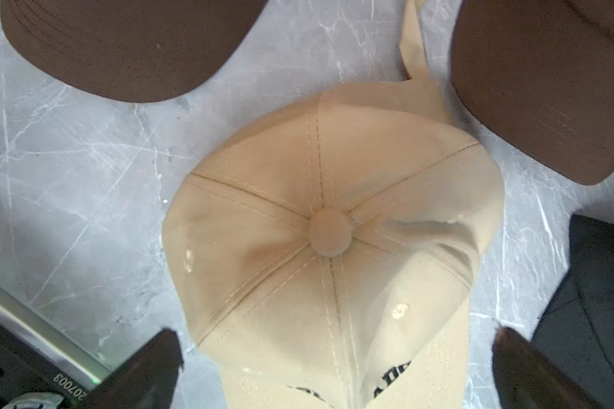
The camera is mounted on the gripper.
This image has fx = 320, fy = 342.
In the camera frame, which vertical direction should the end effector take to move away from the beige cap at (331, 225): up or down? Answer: down
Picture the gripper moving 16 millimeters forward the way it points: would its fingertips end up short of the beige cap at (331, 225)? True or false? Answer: true
